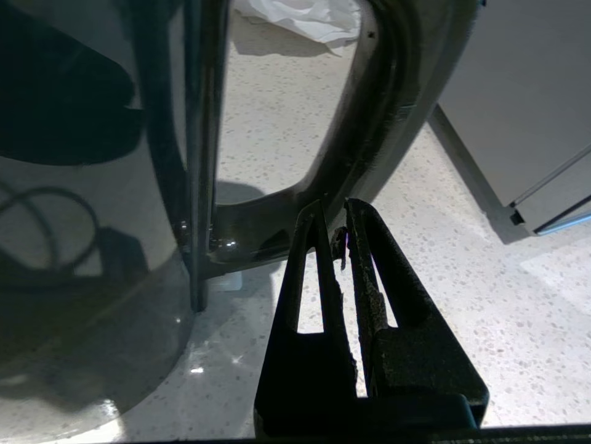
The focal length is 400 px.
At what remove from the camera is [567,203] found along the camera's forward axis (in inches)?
10.08

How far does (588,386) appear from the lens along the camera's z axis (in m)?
0.272

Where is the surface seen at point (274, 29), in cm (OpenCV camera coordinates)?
(-1.8, -17.4, 36.0)

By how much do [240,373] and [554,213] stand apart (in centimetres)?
23.2

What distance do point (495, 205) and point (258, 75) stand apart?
229 millimetres

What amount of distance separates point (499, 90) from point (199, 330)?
0.857 feet

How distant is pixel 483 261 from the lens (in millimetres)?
301

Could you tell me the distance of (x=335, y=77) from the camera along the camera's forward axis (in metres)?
0.349

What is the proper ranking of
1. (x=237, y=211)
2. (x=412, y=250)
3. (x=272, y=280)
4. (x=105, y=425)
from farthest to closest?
(x=412, y=250) > (x=272, y=280) > (x=105, y=425) > (x=237, y=211)

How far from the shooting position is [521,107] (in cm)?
26.9

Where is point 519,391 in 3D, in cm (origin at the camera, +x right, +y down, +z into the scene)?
(15.0, 11.4, 25.7)

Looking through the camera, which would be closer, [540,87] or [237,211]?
[237,211]

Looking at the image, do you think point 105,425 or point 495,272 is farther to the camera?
point 495,272

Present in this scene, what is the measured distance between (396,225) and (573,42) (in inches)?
6.18

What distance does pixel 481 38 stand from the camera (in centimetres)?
28.2

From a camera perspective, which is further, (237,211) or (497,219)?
(497,219)

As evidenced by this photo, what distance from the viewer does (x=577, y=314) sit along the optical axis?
0.300 m

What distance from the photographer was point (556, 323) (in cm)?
29.1

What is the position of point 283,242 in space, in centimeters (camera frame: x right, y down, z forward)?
(-0.5, 0.8, 16.1)

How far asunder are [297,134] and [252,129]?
3.4 centimetres

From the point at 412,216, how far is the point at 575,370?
161mm

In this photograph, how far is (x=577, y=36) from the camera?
225 millimetres

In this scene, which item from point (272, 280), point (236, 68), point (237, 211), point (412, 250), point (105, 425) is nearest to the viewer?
point (237, 211)
